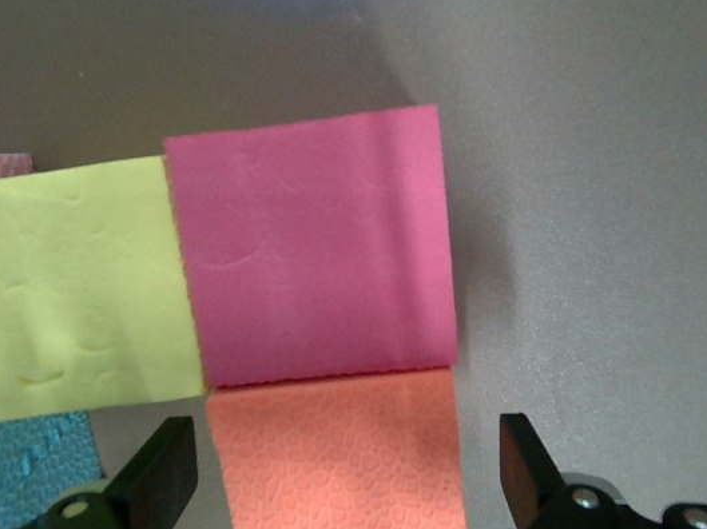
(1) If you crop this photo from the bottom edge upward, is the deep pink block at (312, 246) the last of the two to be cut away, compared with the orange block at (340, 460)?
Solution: yes
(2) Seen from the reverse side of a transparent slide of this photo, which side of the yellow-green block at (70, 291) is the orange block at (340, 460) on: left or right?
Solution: left
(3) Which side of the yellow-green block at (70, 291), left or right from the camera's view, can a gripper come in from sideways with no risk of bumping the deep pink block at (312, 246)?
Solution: left
